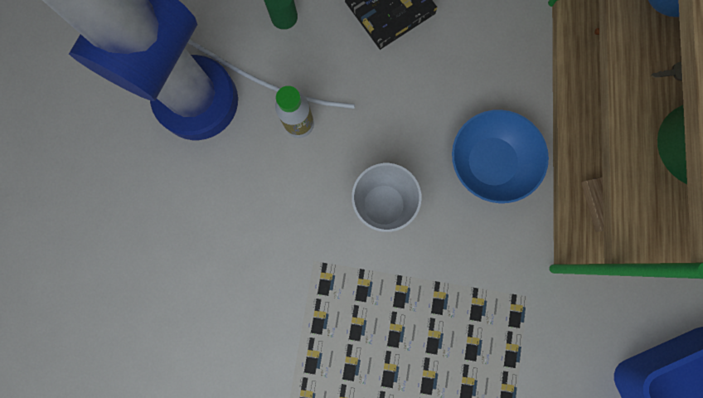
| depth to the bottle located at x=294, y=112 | 23.0 inches |
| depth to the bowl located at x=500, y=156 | 25.9 inches |
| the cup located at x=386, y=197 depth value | 25.7 inches |
